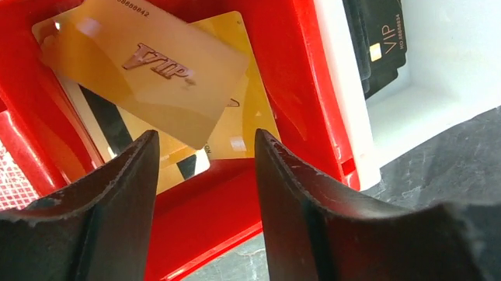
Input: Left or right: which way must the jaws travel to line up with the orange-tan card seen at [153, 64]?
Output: I'm going with left.
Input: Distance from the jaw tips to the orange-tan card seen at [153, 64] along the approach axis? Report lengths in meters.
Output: 0.034 meters from the fingertips.
